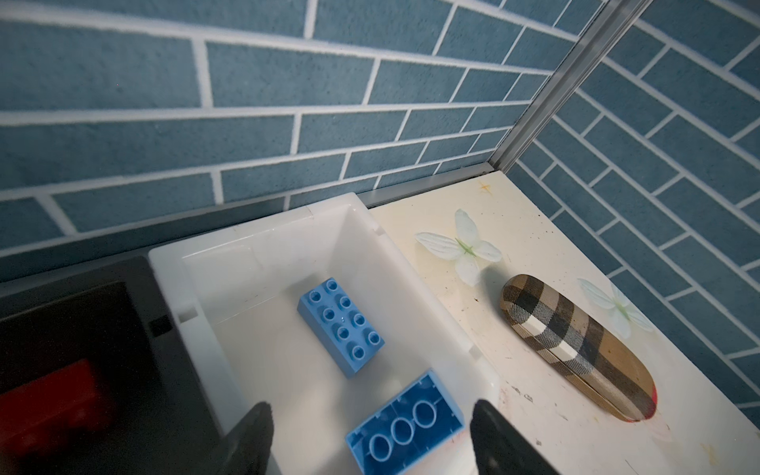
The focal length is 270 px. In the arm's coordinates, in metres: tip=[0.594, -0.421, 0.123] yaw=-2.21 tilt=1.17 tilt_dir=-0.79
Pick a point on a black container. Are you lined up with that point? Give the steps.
Black container: at (82, 296)
Going straight down, the gripper lands at: (319, 439)
Error right in the picture ≈ -0.112 m
Error up in the picture ≈ 0.034 m
Picture right, in the arm's axes = (cos(yaw), sin(yaw)) = (cos(-2.21), sin(-2.21)) = (-0.597, -0.803)
Picture up, in the arm's axes = (-sin(yaw), cos(yaw)) = (0.803, -0.597)
Move = error right × picture right + error up × picture up = -0.112 × (-0.597, -0.803) + 0.034 × (0.803, -0.597) = (0.094, 0.070) m
Goal = tip + move = (0.594, -0.421) + (0.094, 0.070) = (0.688, -0.351) m
Length of the move = √(0.094² + 0.070²) = 0.117 m
Lined up (within 0.02 m)? 0.117 ≥ 0.02, so no
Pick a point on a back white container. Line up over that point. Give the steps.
Back white container: at (250, 228)
Going straight down, the gripper lands at: (319, 439)
Error right in the picture ≈ -0.062 m
Error up in the picture ≈ 0.080 m
Picture right, in the arm's axes = (cos(yaw), sin(yaw)) = (cos(-2.21), sin(-2.21)) = (-0.597, -0.803)
Picture up, in the arm's axes = (-sin(yaw), cos(yaw)) = (0.803, -0.597)
Move = error right × picture right + error up × picture up = -0.062 × (-0.597, -0.803) + 0.080 × (0.803, -0.597) = (0.101, 0.002) m
Goal = tip + move = (0.594, -0.421) + (0.101, 0.002) = (0.695, -0.419) m
Length of the move = √(0.101² + 0.002²) = 0.101 m
Lined up before the move (within 0.02 m)? 0.101 ≥ 0.02, so no
